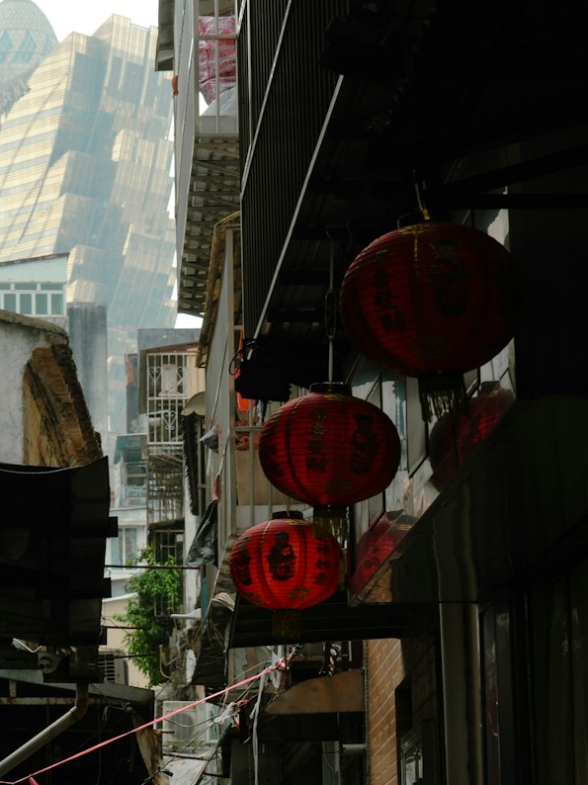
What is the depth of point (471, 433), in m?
6.066
